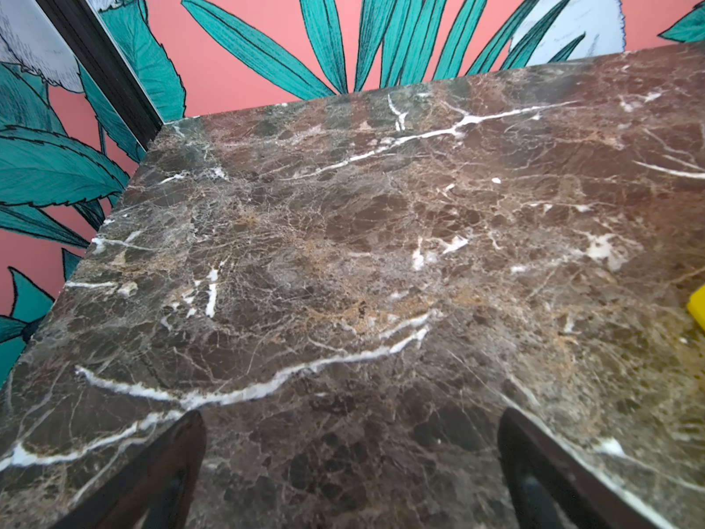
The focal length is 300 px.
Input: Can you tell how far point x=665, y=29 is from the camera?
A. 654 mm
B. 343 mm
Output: B
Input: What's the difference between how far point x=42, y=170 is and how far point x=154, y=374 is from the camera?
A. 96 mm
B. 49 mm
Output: A
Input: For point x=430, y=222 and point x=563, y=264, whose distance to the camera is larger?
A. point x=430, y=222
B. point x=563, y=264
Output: A
